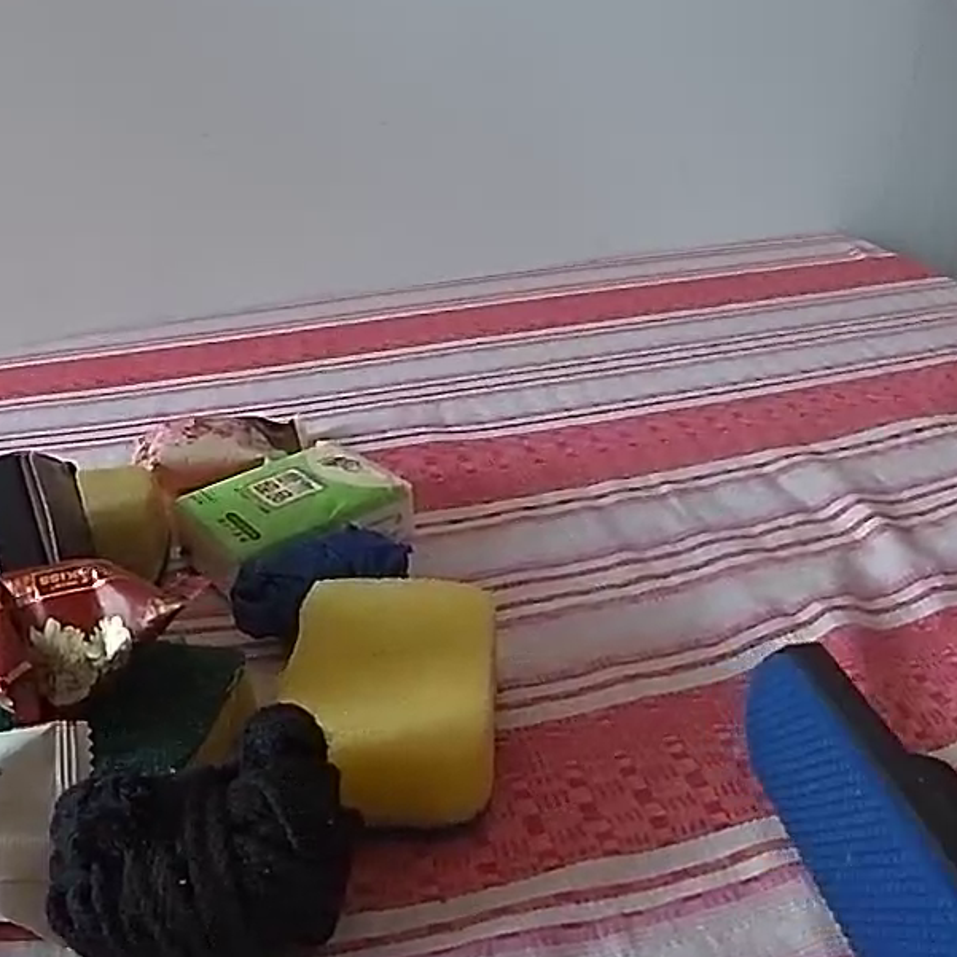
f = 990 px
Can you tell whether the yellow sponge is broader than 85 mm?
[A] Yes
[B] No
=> B
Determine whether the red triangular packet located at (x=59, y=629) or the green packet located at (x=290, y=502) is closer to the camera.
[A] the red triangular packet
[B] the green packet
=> A
